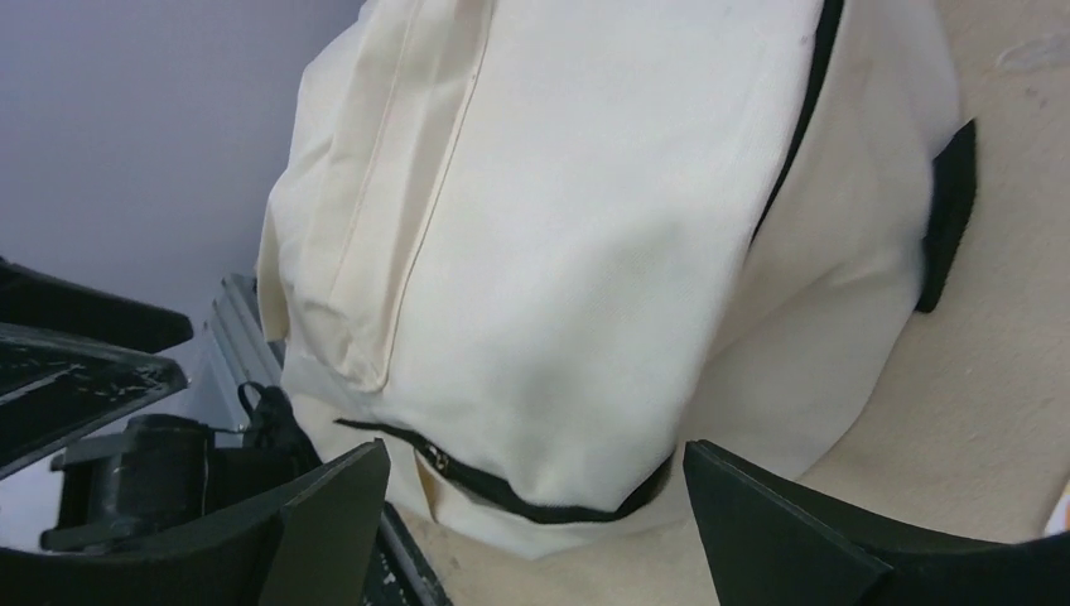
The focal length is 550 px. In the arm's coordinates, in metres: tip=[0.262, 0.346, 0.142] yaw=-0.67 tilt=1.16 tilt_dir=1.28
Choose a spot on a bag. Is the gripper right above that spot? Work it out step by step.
Bag: at (596, 258)
Where the gripper would land: (594, 447)
Gap right in the image ≈ 0.015 m
Gap up in the image ≈ 0.052 m
Image right, in the arm's axes = (cos(yaw), sin(yaw)) = (cos(-0.67), sin(-0.67)) = (0.784, -0.621)
Image up, in the arm's axes = (-sin(yaw), cos(yaw)) = (0.621, 0.784)
Move = gap right × image right + gap up × image up = 0.015 × (0.784, -0.621) + 0.052 × (0.621, 0.784) = (0.044, 0.031) m
Goal = tip + move = (0.262, 0.346) + (0.044, 0.031) = (0.306, 0.377) m
Distance to move = √(0.044² + 0.031²) = 0.054 m
Lined up (within 0.02 m)? 0.054 ≥ 0.02, so no
